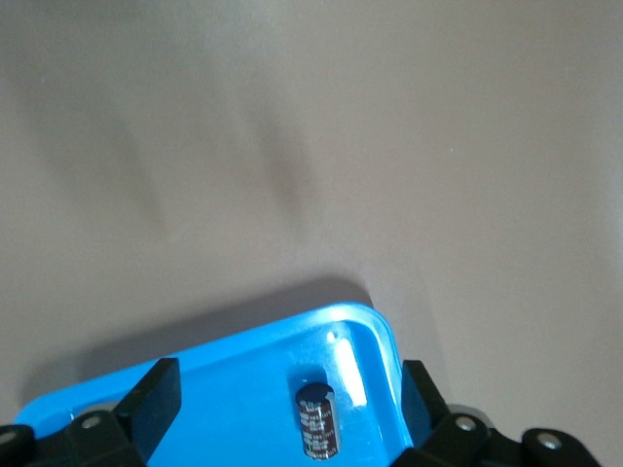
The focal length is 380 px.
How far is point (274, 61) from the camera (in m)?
0.247
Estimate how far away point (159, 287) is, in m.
0.265
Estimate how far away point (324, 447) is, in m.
0.273
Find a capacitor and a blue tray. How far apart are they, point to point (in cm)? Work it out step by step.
Capacitor: pixel (316, 398), depth ≈ 27.3 cm
Blue tray: pixel (243, 378), depth ≈ 28.5 cm
Gap across the image ≈ 5.6 cm
Depth gap = 28.5 - 27.3 = 1.2 cm
Total distance = √(gap across the image² + depth gap²) = √(5.6² + 1.2²) = 5.7 cm
